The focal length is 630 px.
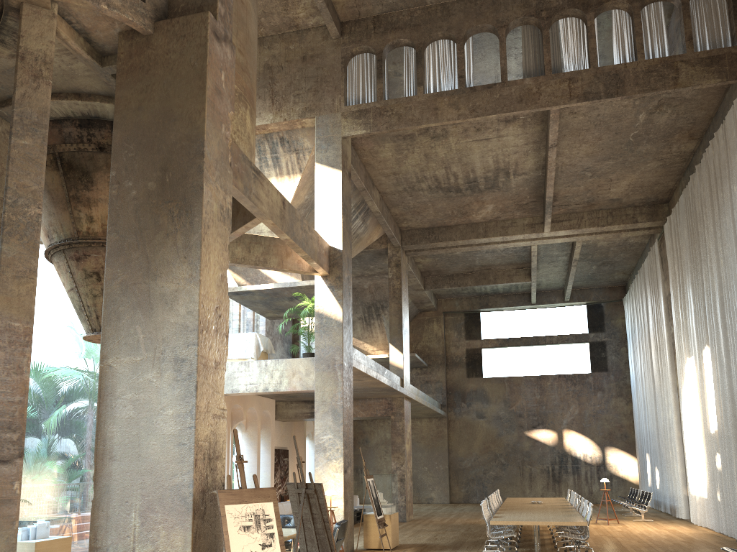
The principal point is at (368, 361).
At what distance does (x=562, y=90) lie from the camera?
12.7 m

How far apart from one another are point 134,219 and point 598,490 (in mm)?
24785

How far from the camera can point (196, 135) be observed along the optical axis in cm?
644

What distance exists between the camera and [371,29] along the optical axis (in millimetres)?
13945

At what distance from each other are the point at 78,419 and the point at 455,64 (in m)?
44.5

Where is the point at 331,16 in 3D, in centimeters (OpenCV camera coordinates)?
(-79, -733, 1345)

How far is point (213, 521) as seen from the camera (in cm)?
616

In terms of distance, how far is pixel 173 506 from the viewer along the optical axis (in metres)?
5.87

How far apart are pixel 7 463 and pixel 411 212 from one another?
15.4 m

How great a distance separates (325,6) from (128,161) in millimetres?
8576

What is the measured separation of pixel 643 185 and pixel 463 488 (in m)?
15.4

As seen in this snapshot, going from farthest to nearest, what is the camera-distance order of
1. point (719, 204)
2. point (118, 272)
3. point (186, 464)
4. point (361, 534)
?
point (361, 534) → point (719, 204) → point (118, 272) → point (186, 464)

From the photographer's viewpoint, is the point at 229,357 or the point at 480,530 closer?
the point at 229,357

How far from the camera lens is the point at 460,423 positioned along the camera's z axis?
28.8 meters

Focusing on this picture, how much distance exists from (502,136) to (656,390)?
437 inches

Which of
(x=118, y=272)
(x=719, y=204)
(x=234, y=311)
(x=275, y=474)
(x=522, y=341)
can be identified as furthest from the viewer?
(x=522, y=341)

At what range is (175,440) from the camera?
597 centimetres

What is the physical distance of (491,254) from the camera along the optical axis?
2334 cm

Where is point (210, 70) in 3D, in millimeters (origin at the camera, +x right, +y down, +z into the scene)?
(-1648, -3043, 6597)

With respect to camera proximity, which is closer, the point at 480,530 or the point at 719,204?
the point at 719,204

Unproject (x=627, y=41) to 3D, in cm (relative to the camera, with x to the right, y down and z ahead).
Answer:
(525, -649, 1281)

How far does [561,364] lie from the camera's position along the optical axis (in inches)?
2185

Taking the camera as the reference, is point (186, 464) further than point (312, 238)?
No
